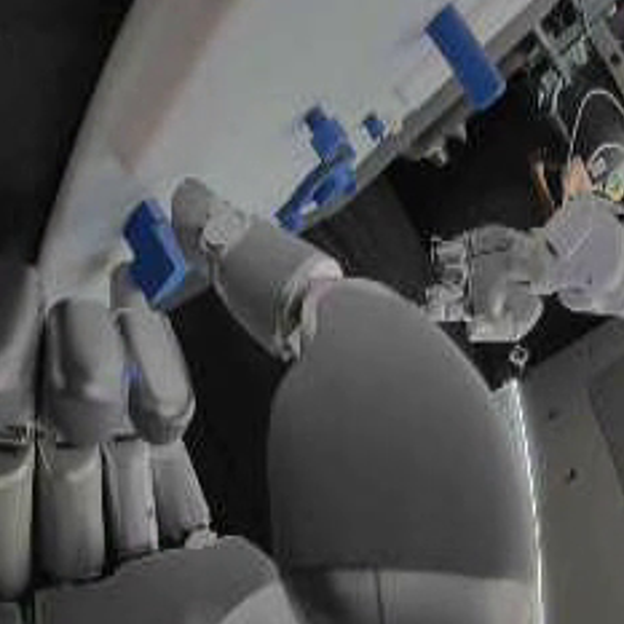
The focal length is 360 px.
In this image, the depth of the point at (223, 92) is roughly 0.077 meters.
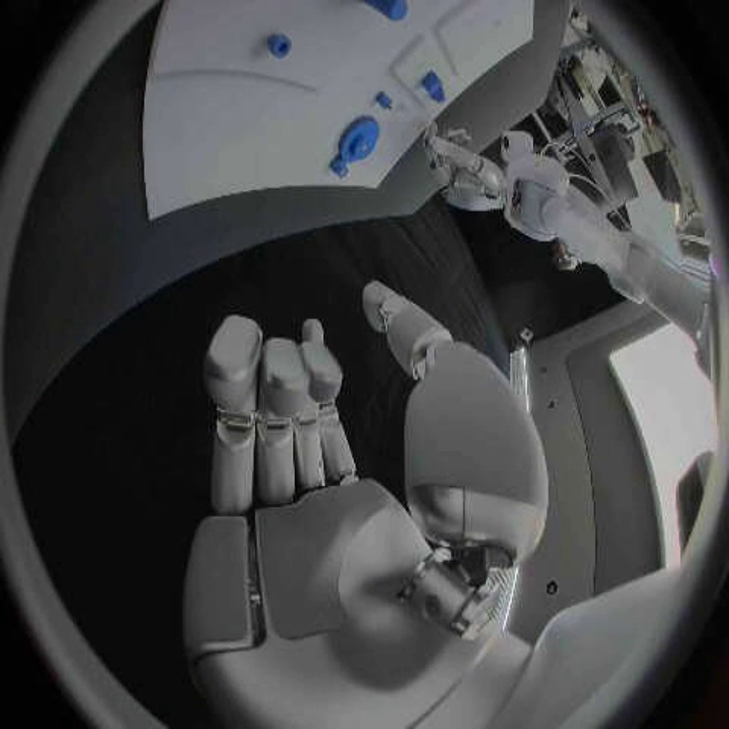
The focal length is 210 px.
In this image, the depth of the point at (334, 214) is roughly 0.383 meters.
